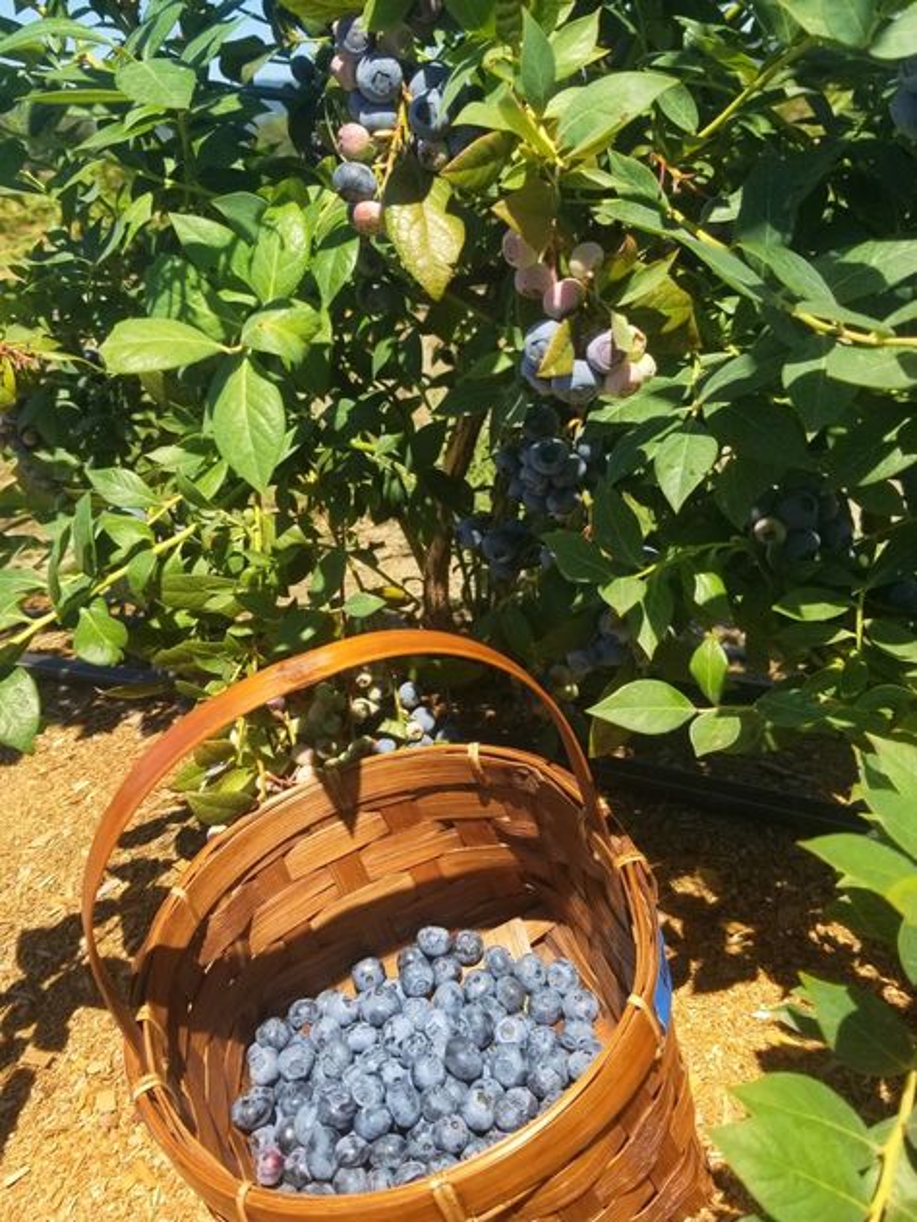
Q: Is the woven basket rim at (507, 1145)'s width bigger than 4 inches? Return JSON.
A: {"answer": true}
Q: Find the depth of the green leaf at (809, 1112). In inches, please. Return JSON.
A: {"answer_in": 18}
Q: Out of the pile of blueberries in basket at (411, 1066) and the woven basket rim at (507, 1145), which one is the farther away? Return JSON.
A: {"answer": "pile of blueberries in basket"}
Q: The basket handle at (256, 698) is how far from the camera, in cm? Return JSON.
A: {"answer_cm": 60}
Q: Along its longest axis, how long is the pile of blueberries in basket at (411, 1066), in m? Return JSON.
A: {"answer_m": 0.17}
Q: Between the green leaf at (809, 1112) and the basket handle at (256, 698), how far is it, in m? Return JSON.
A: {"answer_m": 0.25}
